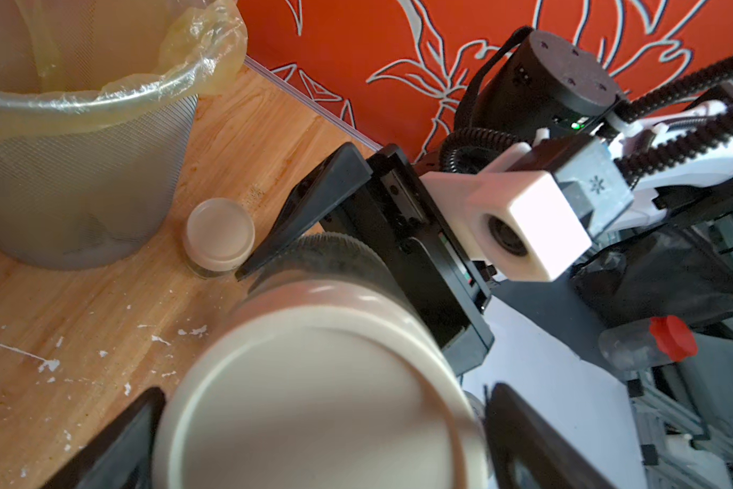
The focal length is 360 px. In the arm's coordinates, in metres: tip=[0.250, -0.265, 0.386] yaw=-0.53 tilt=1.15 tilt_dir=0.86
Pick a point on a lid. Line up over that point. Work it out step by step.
Lid: at (321, 416)
Where the gripper would land: (324, 402)
Error right in the picture ≈ -0.005 m
Error up in the picture ≈ -0.005 m
Picture right, in the arm's axes = (cos(yaw), sin(yaw)) = (cos(-0.53), sin(-0.53)) = (0.863, -0.506)
Picture up, in the arm's axes = (-sin(yaw), cos(yaw)) = (0.506, 0.863)
Move = error right × picture right + error up × picture up = -0.005 × (0.863, -0.506) + (-0.005) × (0.506, 0.863) = (-0.007, -0.002) m
Target = tip + move = (0.250, -0.265) + (-0.007, -0.002) = (0.243, -0.267) m
Distance to move = √((-0.007)² + (-0.002)²) = 0.007 m
Already lined up (within 0.02 m)? 0.007 < 0.02, so yes
